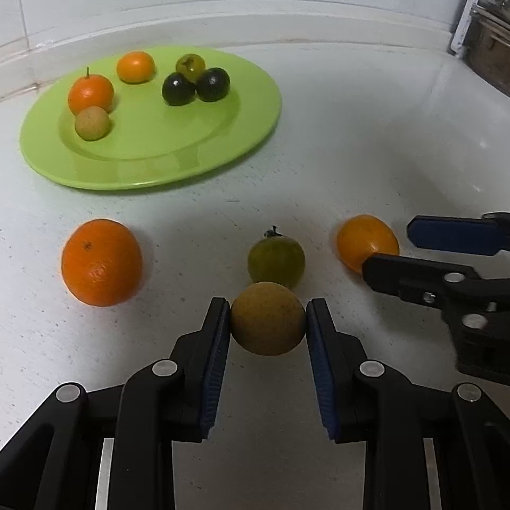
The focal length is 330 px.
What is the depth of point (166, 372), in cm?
7.5
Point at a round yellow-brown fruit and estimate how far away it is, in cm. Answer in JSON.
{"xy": [266, 315], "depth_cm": 10.7}
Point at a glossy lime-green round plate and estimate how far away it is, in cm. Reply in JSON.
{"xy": [157, 142], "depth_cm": 22.2}
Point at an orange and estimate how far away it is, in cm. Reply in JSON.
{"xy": [101, 256], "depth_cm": 12.7}
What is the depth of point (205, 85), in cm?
24.9
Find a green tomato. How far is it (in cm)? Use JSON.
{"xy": [276, 258], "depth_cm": 14.9}
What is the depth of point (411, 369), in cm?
14.2
